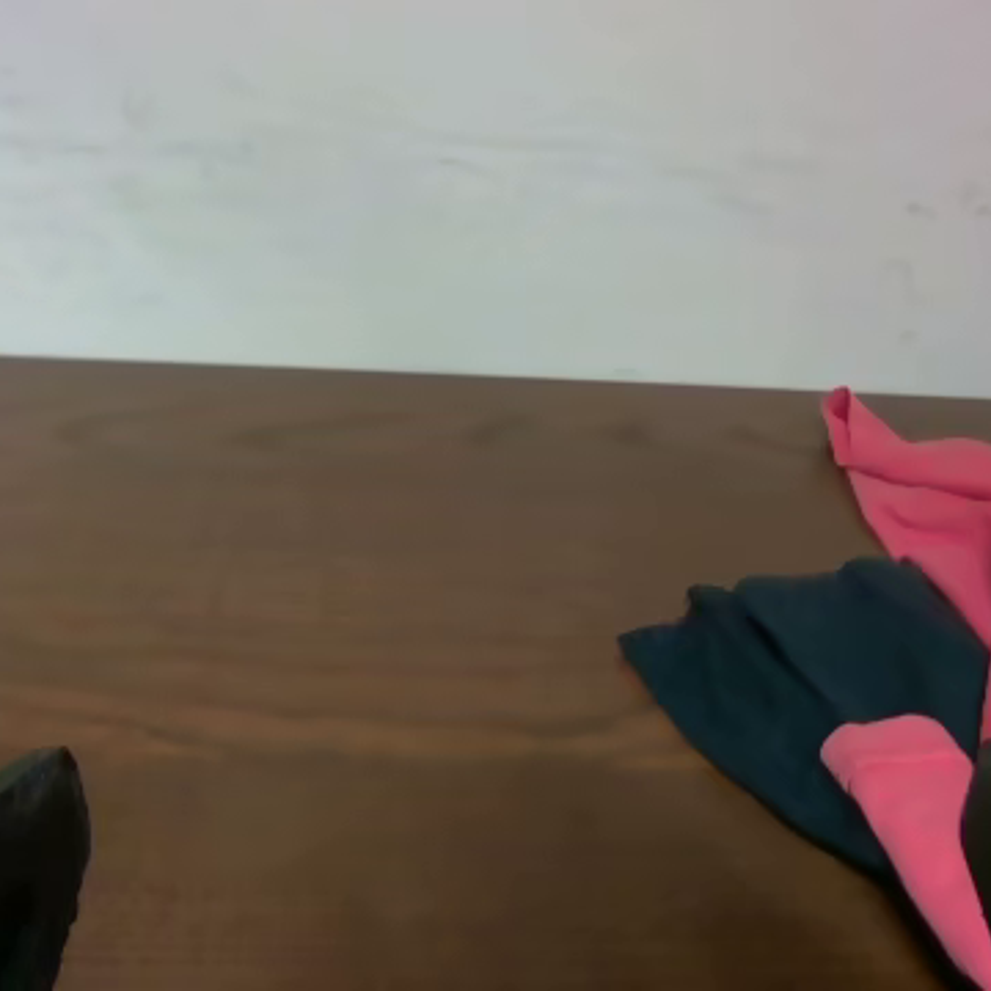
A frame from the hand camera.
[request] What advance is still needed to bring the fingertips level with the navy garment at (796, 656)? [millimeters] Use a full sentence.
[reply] The forward offset of the navy garment at (796, 656) from the gripper's fingertips along the tool axis is 218 mm.
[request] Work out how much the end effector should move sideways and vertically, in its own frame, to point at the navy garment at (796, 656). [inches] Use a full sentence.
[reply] In the tool frame, pointing the fingers straight at the navy garment at (796, 656) calls for a shift of 4.2 in to the right and 5.2 in down.
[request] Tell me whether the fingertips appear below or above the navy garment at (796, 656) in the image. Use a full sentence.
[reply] The fingertips appear below the navy garment at (796, 656) in the image.
